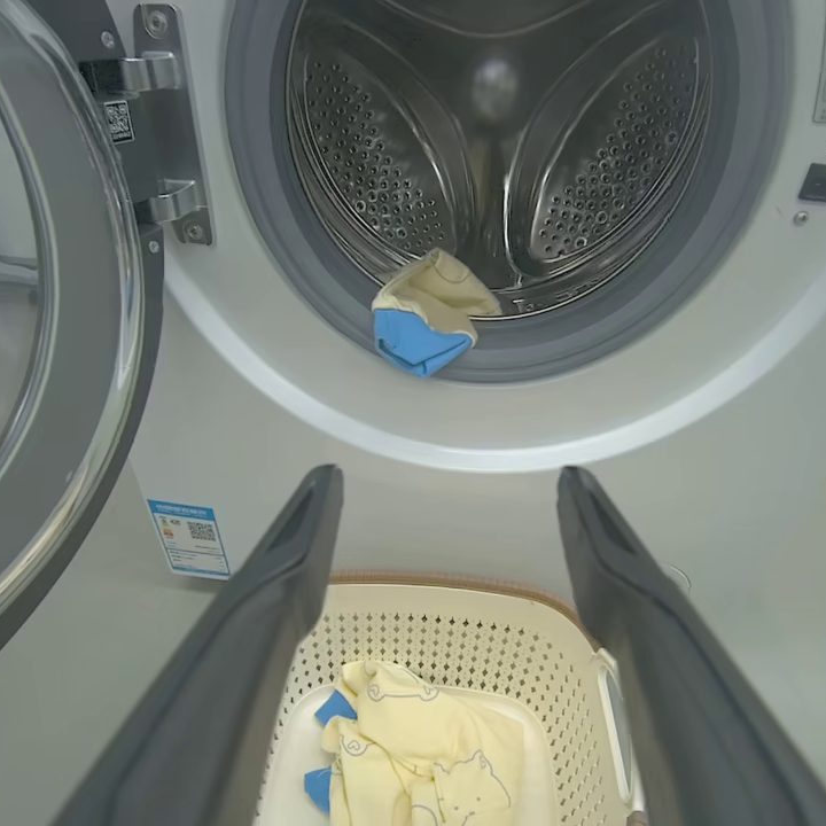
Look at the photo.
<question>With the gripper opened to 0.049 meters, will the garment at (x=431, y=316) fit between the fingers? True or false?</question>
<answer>false</answer>
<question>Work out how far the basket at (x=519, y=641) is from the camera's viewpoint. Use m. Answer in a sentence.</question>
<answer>I'd say 0.490 meters.</answer>
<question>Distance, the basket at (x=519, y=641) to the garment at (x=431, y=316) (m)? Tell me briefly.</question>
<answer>~0.293 meters</answer>
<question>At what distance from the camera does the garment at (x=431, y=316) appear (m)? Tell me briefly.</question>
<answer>Somewhere near 0.416 meters.</answer>
